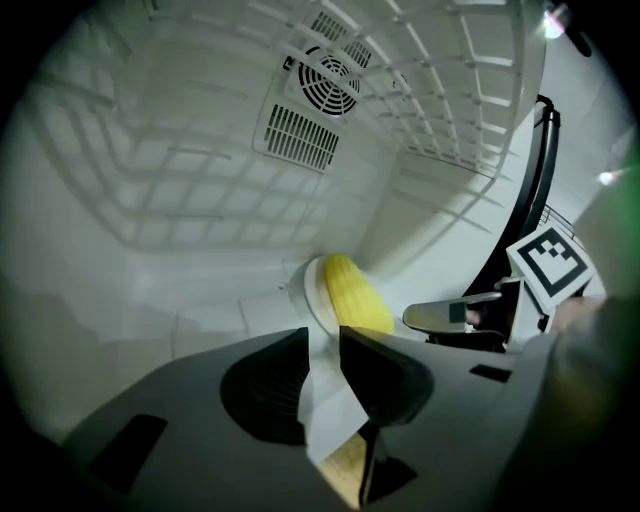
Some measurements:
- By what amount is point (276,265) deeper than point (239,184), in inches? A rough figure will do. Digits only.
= 3
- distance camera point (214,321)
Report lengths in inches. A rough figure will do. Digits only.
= 5
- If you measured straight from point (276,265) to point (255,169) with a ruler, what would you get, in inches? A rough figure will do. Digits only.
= 5
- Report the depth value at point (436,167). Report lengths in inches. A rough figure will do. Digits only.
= 7
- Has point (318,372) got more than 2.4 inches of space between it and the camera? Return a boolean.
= true
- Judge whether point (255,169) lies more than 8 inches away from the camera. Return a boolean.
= false
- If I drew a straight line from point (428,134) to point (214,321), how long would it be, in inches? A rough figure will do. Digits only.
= 12
